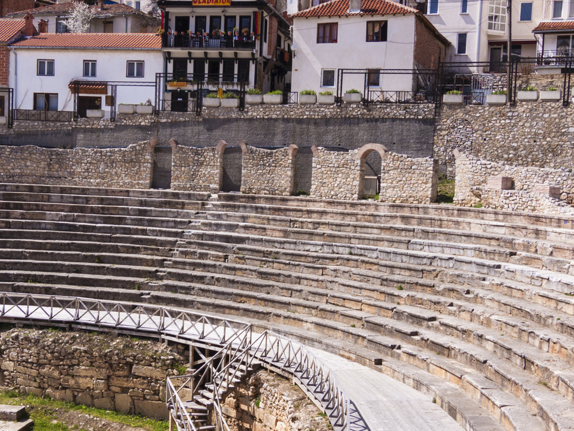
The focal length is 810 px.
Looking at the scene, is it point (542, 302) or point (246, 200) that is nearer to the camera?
point (542, 302)

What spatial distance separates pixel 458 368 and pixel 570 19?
29.2 meters

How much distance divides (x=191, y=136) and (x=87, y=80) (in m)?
10.2

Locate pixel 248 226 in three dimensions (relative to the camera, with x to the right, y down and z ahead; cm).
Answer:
(-122, 35, 2530)

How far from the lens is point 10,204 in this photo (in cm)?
2706

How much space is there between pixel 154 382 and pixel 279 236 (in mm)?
6423

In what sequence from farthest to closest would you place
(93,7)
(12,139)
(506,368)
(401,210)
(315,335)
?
(93,7) → (12,139) → (401,210) → (315,335) → (506,368)

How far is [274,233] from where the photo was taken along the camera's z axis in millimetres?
24521

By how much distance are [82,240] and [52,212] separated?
2057 mm

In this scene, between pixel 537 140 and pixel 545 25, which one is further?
pixel 545 25

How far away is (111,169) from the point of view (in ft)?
99.5

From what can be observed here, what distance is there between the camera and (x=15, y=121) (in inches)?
1408

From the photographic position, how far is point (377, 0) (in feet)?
117

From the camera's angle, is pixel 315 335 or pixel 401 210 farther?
pixel 401 210

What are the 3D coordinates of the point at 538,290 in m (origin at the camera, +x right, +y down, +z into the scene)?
(5.26, 1.57, 17.44)

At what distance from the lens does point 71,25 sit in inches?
2039

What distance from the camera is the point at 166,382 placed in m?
19.5

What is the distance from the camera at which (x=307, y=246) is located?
2311 cm

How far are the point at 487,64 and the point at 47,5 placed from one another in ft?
128

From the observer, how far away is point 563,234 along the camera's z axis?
19831mm

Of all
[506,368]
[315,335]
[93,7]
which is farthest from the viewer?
[93,7]

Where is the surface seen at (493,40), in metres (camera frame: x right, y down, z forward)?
(10.80, -9.20, 43.75)

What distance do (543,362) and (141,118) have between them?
22.9 meters
